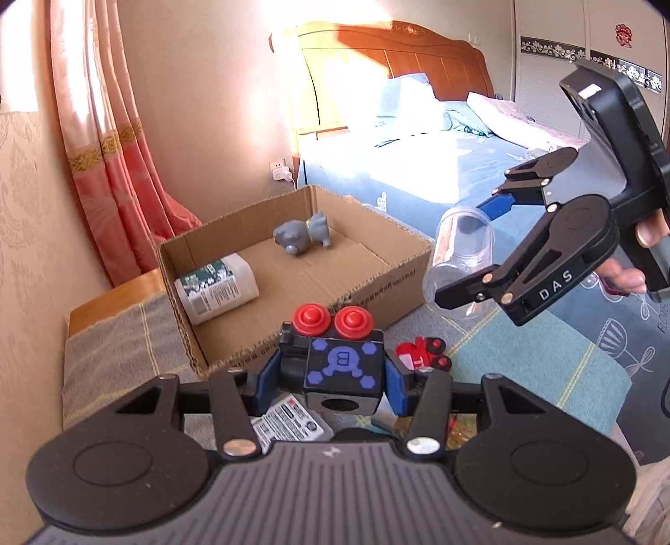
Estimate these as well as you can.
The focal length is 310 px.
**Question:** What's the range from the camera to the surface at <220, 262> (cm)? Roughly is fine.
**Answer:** Around 35 cm

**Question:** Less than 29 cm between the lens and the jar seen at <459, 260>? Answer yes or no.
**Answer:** Yes

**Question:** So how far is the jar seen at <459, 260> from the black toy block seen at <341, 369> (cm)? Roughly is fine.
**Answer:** Around 12 cm

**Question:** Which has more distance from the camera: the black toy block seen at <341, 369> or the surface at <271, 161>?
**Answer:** The surface at <271, 161>

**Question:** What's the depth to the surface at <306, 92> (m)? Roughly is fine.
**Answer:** Around 1.23 m

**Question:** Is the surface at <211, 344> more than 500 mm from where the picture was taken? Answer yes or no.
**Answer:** No

